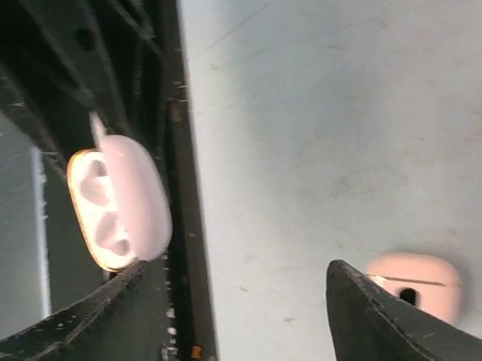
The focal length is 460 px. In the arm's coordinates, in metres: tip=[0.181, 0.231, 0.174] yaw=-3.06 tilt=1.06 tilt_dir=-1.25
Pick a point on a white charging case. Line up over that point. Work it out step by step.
White charging case: at (112, 171)
Going straight down, the gripper lands at: (342, 271)
Error right in the picture ≈ -0.052 m
Error up in the picture ≈ 0.037 m
Picture right, in the arm's axes = (cos(yaw), sin(yaw)) = (cos(-3.06), sin(-3.06)) = (-0.997, -0.082)
Picture up, in the arm's axes = (-sin(yaw), cos(yaw)) = (0.082, -0.997)
Move = error right × picture right + error up × picture up = -0.052 × (-0.997, -0.082) + 0.037 × (0.082, -0.997) = (0.055, -0.033) m
Target = tip + move = (0.181, 0.231) + (0.055, -0.033) = (0.236, 0.198) m
Distance to move = √(0.055² + (-0.033)²) = 0.064 m
Lined up before moving (within 0.02 m)? 0.064 ≥ 0.02, so no
